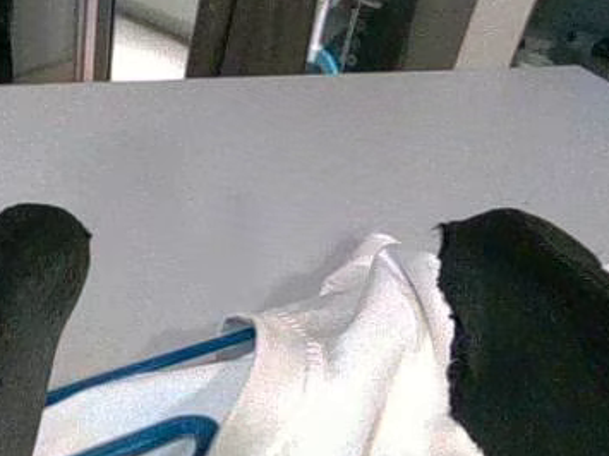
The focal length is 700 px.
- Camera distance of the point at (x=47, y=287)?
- 8.4 centimetres
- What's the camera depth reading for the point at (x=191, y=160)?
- 41.0 centimetres
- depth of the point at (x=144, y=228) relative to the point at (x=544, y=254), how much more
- 25.8 centimetres
